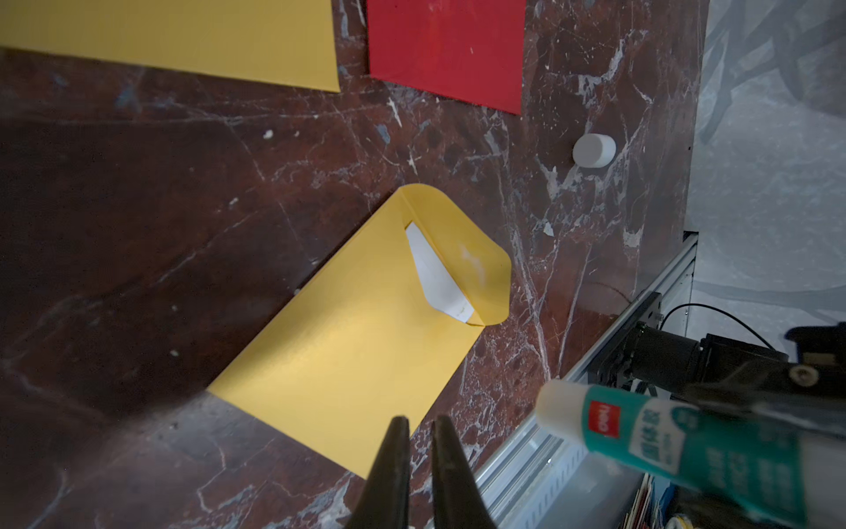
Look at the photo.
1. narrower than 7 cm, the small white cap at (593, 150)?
yes
